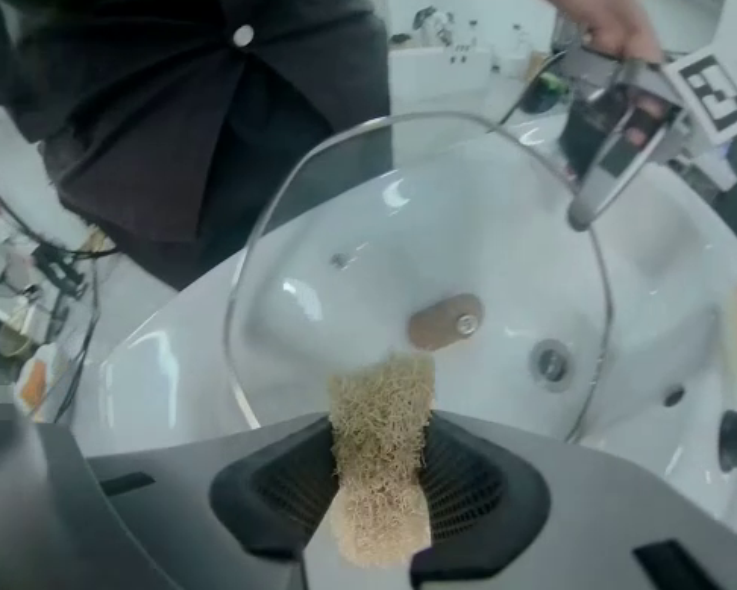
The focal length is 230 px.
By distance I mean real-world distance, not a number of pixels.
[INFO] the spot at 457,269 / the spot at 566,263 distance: 14.9 cm
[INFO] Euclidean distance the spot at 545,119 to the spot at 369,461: 40.4 cm
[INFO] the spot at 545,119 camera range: 21.1 cm
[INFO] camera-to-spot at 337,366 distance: 18.3 cm
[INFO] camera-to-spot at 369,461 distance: 8.7 cm
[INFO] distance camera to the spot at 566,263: 21.1 cm
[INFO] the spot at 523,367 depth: 20.5 cm
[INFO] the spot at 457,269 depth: 19.6 cm
